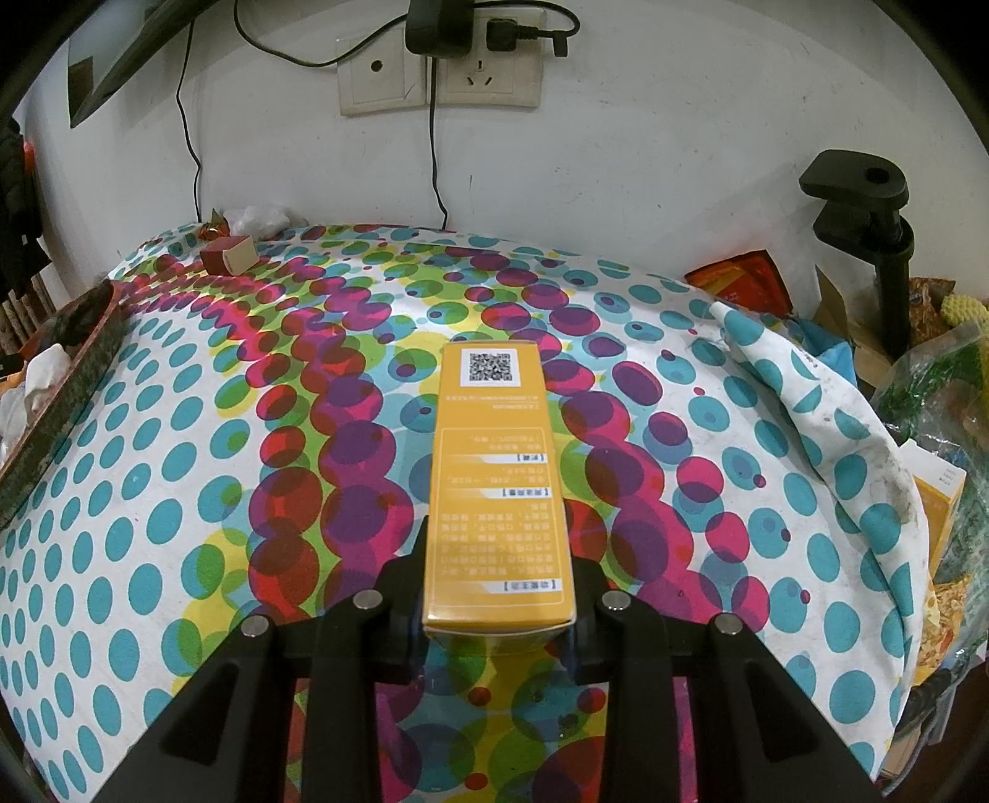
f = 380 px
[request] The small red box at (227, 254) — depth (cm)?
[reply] 24.9 cm
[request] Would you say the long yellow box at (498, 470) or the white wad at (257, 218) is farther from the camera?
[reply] the white wad
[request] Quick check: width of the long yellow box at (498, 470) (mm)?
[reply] 30 mm
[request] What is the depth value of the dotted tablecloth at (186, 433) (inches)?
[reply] 6.1 in
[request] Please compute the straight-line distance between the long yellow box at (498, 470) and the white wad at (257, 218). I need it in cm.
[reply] 38.9 cm
